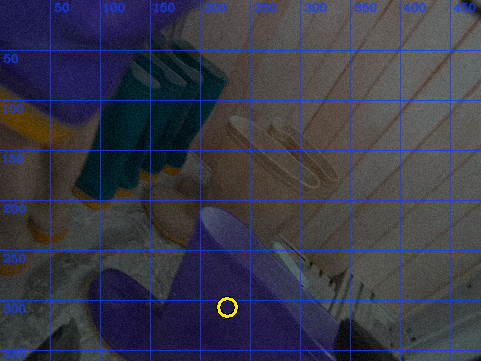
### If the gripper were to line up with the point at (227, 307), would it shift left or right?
Right.

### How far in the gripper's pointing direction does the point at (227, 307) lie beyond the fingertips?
~127 mm.

